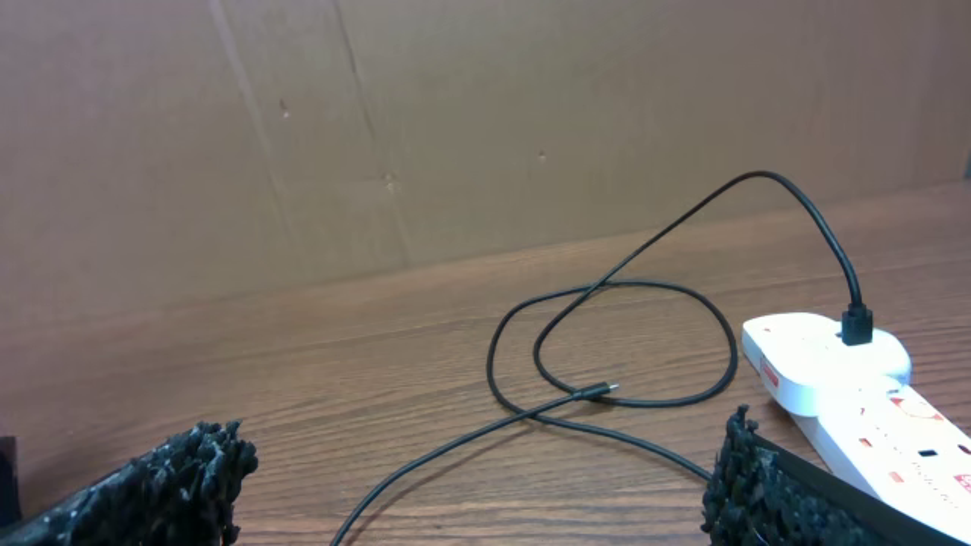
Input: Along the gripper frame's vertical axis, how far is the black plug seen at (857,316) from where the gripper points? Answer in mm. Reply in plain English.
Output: Shift 65 millimeters down.
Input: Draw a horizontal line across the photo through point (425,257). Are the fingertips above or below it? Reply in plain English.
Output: The fingertips appear below point (425,257) in the photo.
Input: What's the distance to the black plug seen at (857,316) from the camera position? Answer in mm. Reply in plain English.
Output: Maybe 272 millimeters.
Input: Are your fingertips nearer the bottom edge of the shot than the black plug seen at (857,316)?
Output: Yes.
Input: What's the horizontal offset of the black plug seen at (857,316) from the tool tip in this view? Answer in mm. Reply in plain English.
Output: About 209 millimeters right, I think.
